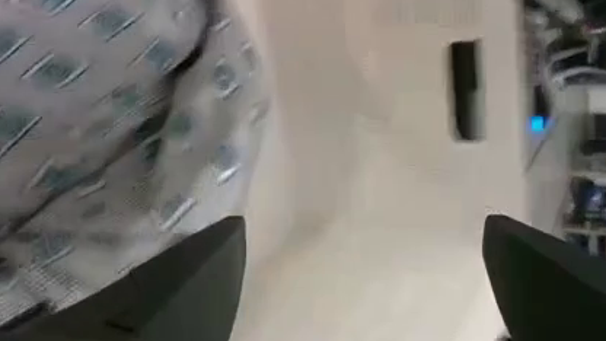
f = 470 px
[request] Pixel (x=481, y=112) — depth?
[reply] ~35.8 cm.
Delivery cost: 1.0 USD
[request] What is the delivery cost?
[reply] The delivery cost is 1.0 USD.
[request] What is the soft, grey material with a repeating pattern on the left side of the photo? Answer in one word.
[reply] Fabric
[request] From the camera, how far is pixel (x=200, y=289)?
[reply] ~8.0 cm.
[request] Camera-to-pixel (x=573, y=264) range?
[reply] ~7.8 cm.
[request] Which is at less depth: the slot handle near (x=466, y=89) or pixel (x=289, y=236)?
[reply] The slot handle near (x=466, y=89).
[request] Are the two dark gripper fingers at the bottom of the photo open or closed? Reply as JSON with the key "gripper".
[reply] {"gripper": "open"}
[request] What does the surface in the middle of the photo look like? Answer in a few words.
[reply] A plain, pale off-white surface
